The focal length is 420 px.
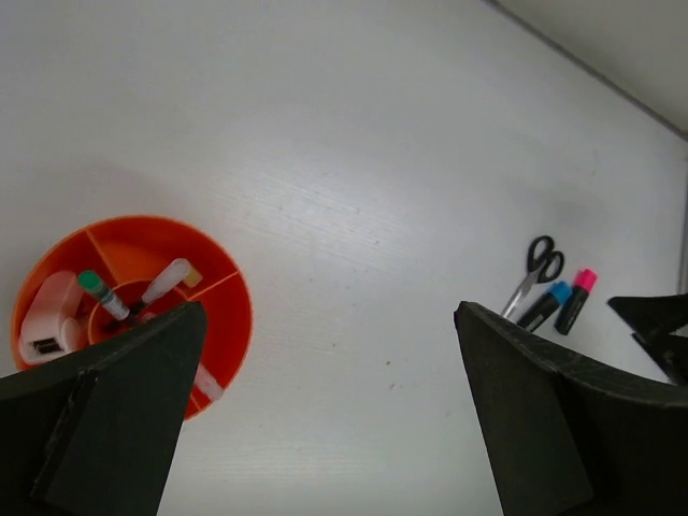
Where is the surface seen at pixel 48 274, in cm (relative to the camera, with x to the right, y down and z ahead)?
(-20.7, 0.7, 28.9)

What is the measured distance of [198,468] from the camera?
14.98 inches

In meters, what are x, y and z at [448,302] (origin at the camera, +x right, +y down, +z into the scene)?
(0.124, 0.046, 0.511)

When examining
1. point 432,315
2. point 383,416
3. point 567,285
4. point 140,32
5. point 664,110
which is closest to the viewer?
point 140,32

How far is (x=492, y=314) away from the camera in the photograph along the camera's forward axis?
125 mm

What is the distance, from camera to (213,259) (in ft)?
1.03

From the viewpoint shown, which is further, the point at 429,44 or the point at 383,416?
the point at 429,44

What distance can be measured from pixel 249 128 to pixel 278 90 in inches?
2.05

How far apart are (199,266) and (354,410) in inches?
9.19

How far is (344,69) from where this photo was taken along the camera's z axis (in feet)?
1.50

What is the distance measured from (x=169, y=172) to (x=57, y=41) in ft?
0.43

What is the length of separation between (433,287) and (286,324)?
0.608 feet

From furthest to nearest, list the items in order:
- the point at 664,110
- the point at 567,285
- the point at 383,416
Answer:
the point at 664,110 → the point at 567,285 → the point at 383,416

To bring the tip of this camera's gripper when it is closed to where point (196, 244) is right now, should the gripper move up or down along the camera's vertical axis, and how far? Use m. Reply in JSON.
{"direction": "up", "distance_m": 0.031}

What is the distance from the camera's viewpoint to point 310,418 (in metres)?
0.43

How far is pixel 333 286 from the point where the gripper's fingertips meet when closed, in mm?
296

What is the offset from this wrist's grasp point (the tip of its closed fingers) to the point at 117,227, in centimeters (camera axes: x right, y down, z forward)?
(-15.1, -4.2, 13.7)

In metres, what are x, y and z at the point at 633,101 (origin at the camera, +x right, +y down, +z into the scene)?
(0.478, -0.271, 0.693)

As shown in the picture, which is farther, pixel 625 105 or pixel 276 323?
pixel 625 105

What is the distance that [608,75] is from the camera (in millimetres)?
662

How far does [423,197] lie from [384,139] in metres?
0.08

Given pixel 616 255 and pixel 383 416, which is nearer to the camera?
pixel 383 416

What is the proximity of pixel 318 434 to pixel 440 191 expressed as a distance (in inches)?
12.18

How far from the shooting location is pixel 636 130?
0.69 meters

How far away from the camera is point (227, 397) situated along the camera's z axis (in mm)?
394

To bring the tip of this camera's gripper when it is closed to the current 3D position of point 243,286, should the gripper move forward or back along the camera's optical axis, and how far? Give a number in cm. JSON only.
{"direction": "forward", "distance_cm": 16.1}

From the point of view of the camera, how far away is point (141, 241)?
0.31 meters
